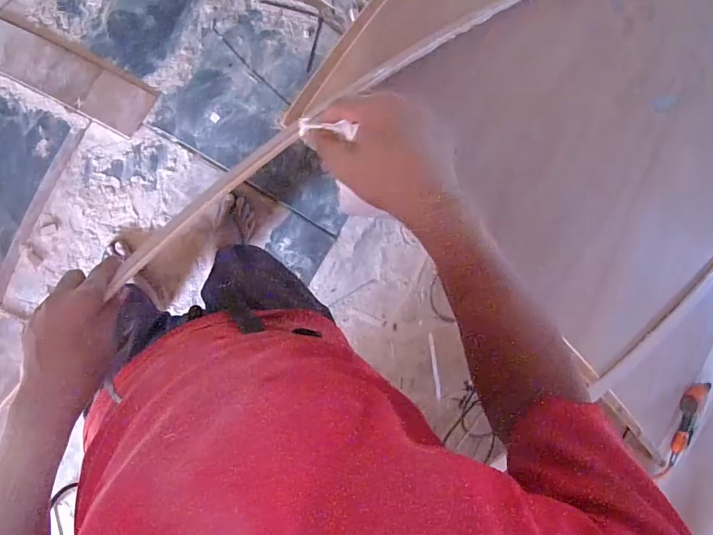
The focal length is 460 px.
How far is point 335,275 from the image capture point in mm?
1446

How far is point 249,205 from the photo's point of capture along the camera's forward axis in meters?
1.29

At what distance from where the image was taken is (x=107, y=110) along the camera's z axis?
42.04 inches

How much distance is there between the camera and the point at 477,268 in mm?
355

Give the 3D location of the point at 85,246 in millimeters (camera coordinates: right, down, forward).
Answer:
(-741, -82, 1126)

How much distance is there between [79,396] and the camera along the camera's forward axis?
0.998 feet

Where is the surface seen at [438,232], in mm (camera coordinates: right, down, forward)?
(63, -27, 351)

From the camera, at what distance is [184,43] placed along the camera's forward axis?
1.14 meters

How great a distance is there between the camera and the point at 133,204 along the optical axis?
116.6 cm

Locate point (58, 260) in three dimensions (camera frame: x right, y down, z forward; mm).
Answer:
(-814, -48, 1089)

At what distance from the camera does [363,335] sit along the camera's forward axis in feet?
5.15

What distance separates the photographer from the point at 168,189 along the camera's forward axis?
1201mm
